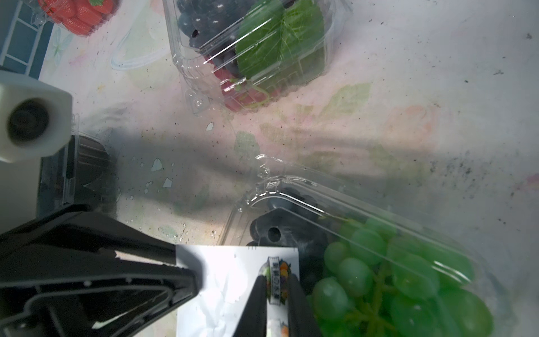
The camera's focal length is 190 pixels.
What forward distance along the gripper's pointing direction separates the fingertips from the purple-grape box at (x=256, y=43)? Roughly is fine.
~0.11 m.

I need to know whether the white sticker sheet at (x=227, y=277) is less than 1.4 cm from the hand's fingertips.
No.

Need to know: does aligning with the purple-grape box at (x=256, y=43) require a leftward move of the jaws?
Yes.

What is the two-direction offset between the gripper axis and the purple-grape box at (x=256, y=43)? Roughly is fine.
Left 0.01 m, up 0.11 m.

